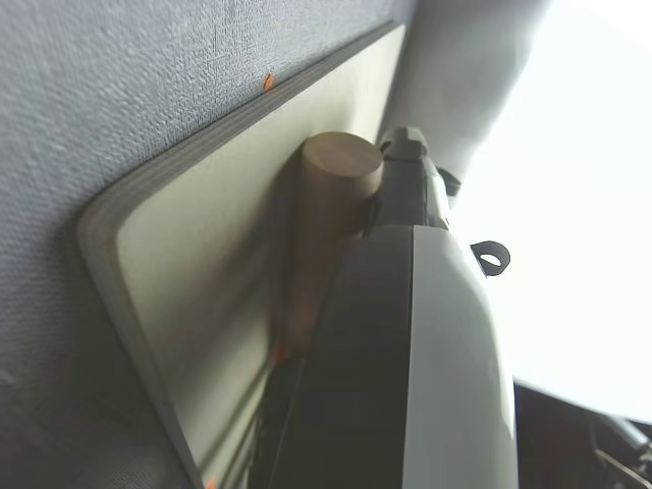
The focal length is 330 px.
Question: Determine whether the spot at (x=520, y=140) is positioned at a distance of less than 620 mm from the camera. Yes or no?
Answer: Yes

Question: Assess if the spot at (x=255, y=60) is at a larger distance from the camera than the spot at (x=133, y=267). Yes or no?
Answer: Yes

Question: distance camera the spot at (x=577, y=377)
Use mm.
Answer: 535 mm

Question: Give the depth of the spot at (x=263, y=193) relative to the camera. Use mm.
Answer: 89 mm

